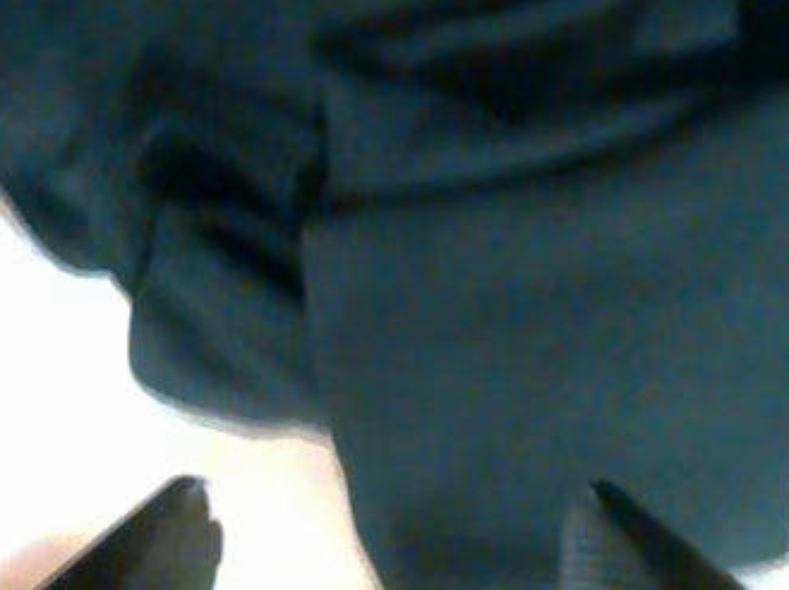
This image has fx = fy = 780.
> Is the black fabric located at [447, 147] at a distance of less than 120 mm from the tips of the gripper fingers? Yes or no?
no
